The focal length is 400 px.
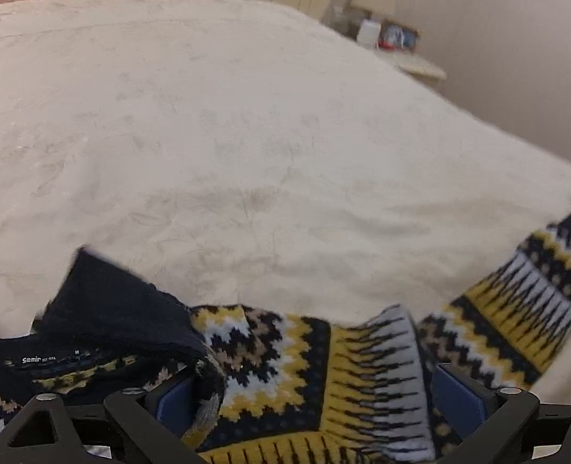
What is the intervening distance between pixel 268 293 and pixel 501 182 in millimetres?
436

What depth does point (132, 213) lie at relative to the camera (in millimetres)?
412

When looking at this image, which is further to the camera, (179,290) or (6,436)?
(179,290)

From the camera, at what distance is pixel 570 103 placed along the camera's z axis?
1.28m

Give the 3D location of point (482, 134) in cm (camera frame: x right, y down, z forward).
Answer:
(41.8, -22.3, 77.0)

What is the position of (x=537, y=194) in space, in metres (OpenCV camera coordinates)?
(0.381, -0.069, 0.520)

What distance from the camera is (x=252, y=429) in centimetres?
24.3

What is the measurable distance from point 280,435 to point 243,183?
32.0 cm

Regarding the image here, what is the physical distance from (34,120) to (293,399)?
0.58 metres

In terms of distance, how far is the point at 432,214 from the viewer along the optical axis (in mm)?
503

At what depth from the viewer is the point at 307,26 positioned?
4.341 feet

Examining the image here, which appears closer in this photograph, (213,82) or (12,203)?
(12,203)

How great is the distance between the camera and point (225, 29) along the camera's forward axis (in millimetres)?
1046

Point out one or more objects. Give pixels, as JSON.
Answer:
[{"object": "navy cuff", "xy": [115, 306]}]

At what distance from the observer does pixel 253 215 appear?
0.45 meters

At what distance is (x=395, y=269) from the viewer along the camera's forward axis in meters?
0.41

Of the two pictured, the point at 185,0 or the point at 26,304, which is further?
the point at 185,0

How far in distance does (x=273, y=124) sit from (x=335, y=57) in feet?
1.97
